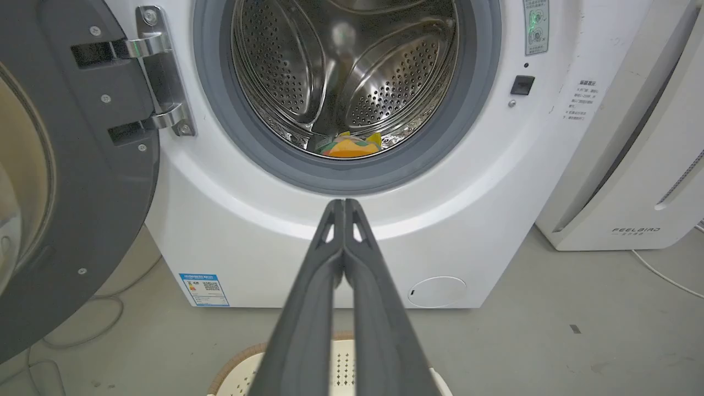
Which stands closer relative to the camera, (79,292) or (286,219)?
(79,292)

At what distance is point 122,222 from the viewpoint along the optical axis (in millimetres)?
300

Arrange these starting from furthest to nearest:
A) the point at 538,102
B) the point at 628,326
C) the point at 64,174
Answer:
the point at 628,326 → the point at 538,102 → the point at 64,174

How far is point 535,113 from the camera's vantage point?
13.03 inches

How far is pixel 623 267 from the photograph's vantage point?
707 millimetres

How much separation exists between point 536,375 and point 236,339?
579mm

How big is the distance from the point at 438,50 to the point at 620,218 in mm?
691

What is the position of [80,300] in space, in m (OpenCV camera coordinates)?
(-0.310, 0.127, 0.298)

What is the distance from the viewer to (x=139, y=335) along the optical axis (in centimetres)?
52.8

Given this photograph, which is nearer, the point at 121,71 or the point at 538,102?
the point at 121,71

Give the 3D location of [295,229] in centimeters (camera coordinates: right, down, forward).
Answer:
(-8.6, 6.2, 43.2)

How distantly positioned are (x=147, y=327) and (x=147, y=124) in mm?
476

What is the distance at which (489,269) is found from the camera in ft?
1.614

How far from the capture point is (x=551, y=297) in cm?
63.4

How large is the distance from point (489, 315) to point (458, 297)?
0.371 feet

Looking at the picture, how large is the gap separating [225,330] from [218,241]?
233 millimetres

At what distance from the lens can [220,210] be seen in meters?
0.396

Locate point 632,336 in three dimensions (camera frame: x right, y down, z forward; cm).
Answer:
(62.1, 32.0, 55.1)

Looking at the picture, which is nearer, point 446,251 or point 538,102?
point 538,102

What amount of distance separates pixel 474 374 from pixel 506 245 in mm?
253

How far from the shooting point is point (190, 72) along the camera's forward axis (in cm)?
30.4

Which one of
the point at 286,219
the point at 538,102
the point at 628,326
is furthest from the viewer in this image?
the point at 628,326

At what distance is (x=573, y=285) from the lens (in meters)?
0.662
